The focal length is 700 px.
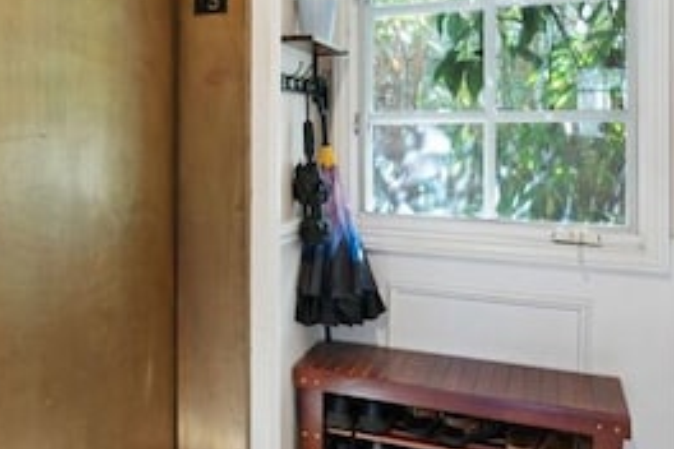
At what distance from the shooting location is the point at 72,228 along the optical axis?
1.60 meters

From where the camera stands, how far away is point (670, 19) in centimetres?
232

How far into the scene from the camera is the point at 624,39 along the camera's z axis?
242 centimetres

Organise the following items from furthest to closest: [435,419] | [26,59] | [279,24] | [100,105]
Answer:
[435,419], [279,24], [100,105], [26,59]

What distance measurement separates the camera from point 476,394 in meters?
2.26

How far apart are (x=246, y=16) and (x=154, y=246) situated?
719 mm

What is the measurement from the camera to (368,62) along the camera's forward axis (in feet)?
8.56

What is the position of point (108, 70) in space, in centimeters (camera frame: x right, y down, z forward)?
(-59, -40, 170)

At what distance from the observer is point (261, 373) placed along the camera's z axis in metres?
2.14

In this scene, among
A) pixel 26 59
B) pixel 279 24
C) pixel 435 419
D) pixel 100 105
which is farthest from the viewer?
pixel 435 419

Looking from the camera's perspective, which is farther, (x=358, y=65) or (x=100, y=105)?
(x=358, y=65)

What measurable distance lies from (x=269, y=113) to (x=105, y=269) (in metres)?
0.65

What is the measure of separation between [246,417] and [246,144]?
2.65ft

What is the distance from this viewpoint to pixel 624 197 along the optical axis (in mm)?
2501

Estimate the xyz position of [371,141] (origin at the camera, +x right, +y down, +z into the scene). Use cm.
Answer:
(11, -32, 264)

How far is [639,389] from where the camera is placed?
8.15 feet

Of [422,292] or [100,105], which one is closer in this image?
[100,105]

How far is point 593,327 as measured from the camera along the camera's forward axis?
8.15ft

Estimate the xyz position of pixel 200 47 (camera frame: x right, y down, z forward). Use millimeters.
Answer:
(-413, -532, 2021)

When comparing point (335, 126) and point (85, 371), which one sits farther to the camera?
point (335, 126)

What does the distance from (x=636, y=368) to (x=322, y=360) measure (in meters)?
0.97

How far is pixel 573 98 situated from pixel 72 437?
1862mm

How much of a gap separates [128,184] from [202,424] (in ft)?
2.64
